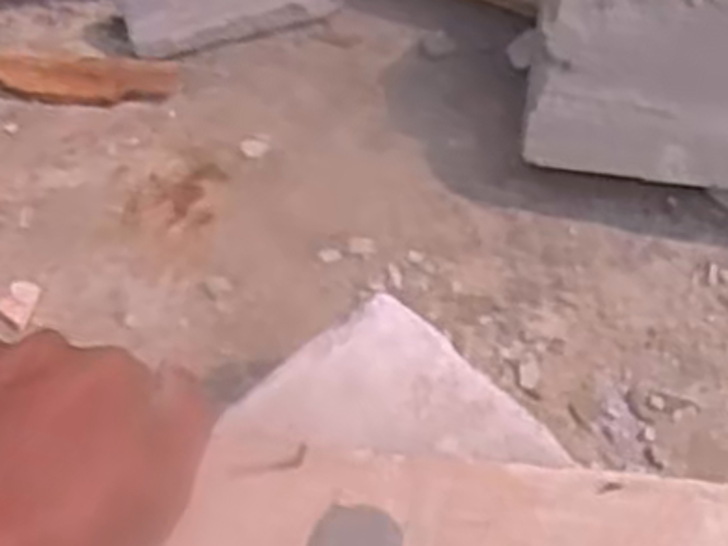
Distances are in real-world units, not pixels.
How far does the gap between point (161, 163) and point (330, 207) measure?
0.303 feet

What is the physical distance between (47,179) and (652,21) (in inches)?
12.14

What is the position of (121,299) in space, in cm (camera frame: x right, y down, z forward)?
(-12.2, 1.3, 64.4)

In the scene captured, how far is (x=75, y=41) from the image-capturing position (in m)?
0.702

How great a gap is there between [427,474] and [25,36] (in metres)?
0.361

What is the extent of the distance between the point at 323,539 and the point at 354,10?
13.85 inches

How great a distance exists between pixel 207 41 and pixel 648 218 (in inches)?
9.86

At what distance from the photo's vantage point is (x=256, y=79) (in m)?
0.699

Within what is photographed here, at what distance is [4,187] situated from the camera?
0.659m

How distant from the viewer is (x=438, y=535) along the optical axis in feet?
1.582

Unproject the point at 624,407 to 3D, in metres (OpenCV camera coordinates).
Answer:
(0.125, 0.065, 0.649)

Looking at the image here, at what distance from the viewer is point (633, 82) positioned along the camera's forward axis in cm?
62.9

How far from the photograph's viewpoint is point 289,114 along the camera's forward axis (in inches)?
27.23

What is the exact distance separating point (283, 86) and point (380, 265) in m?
0.114

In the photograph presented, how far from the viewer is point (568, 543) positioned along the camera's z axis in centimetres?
49.1

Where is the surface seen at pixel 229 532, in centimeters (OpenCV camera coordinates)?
(-4.9, 9.4, 46.9)

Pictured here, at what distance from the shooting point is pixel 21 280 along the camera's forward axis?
2.097 ft

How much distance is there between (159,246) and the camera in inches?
25.80
